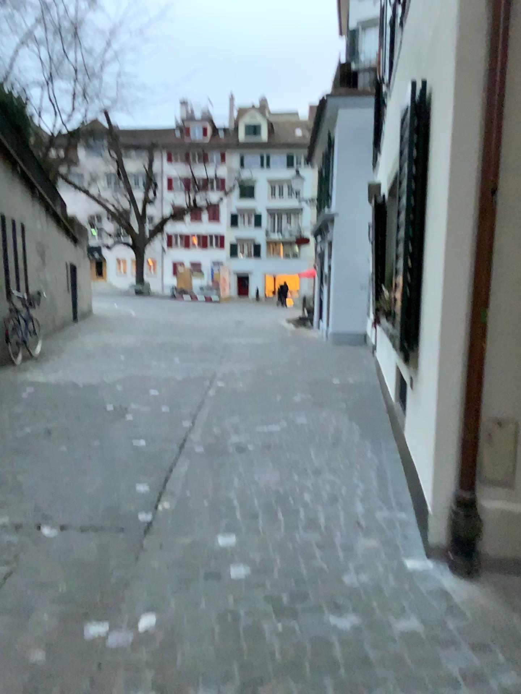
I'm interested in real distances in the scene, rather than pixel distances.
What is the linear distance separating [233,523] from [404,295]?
156 cm

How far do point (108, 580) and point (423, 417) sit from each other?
5.31 ft

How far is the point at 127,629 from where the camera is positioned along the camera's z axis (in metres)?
2.15

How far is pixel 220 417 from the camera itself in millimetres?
4672

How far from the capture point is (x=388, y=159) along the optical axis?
340 cm

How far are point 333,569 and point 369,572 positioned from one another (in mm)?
154

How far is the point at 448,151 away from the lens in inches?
97.6

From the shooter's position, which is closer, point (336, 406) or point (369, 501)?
point (369, 501)

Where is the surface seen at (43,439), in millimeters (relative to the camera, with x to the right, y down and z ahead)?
(-1548, 716, 4121)

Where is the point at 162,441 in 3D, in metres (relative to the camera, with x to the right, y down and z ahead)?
(-0.72, 0.77, 4.30)

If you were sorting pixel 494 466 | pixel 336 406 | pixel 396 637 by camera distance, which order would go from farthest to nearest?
pixel 336 406, pixel 494 466, pixel 396 637

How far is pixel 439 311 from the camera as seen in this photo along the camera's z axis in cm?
261

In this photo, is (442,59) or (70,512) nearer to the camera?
(442,59)

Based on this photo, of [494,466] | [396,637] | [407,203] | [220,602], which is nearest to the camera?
[396,637]

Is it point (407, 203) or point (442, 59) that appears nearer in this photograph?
point (442, 59)

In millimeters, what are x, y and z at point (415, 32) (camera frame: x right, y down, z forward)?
(846, -1669, 3123)

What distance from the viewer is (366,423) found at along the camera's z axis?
4.53 m

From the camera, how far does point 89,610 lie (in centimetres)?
227

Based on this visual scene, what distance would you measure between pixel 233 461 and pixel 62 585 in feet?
5.56

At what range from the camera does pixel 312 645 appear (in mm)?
2010

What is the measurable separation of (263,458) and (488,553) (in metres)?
1.79

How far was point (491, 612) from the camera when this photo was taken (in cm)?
220

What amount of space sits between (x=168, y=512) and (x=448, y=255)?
2.02m
